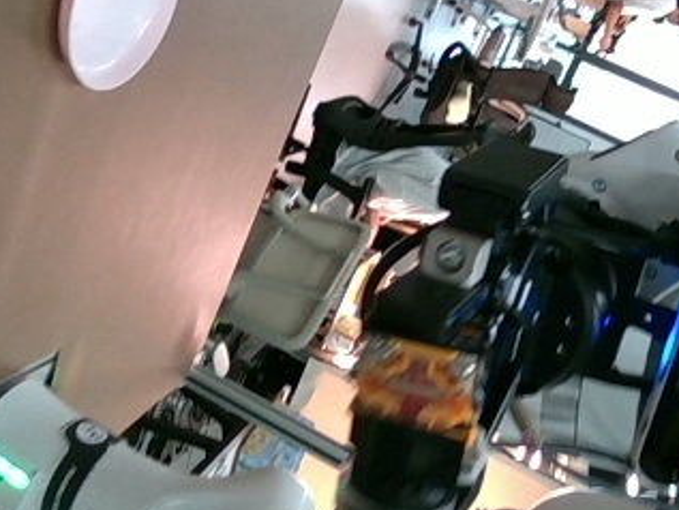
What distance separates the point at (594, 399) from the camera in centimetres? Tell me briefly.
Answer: Close to 32.3 cm.
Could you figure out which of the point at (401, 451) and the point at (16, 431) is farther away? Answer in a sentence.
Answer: My answer is the point at (16, 431).
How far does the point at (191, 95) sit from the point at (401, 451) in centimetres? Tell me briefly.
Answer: About 87.8 cm, straight-line.
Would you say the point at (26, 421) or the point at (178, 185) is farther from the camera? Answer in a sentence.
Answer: The point at (178, 185) sits farther back.
